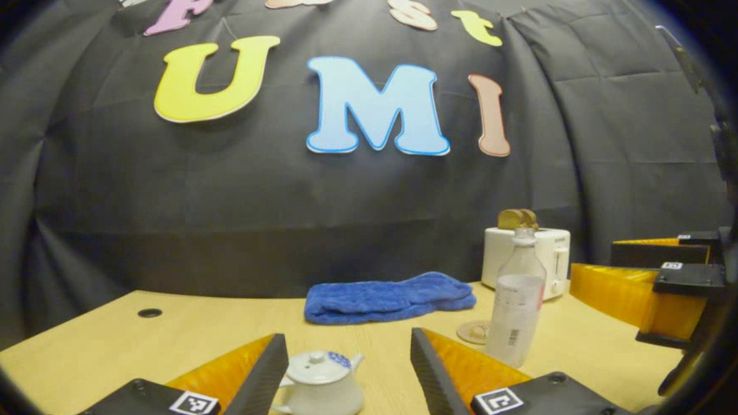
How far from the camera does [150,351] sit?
0.25 m

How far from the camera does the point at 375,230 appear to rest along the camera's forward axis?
0.65 m

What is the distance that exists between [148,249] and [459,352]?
71.3 centimetres

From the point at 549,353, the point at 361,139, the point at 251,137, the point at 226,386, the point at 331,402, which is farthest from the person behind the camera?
the point at 361,139

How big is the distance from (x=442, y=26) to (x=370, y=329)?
108.1cm

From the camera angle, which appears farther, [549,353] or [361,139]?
[361,139]

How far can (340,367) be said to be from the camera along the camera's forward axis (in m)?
0.21

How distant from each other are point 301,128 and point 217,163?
223mm

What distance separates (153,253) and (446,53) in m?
1.10

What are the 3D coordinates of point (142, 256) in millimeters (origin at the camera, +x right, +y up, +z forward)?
(-576, -138, 491)

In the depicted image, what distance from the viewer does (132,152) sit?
1.563ft

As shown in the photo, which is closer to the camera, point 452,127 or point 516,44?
point 452,127

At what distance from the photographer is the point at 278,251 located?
589 millimetres

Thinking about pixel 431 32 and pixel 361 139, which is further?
pixel 431 32

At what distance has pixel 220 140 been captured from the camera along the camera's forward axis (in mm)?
553

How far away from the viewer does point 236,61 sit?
574 mm

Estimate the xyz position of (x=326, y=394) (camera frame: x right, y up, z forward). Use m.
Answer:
(-0.034, -0.192, 0.185)

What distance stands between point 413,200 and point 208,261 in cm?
53.9

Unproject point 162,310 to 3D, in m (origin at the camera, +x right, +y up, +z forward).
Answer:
(-0.450, -0.256, 0.416)

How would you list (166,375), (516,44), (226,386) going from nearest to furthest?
(226,386) → (166,375) → (516,44)

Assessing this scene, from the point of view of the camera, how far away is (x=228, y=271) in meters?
0.56

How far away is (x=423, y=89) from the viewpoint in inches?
27.17

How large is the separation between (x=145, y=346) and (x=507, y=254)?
0.75 meters
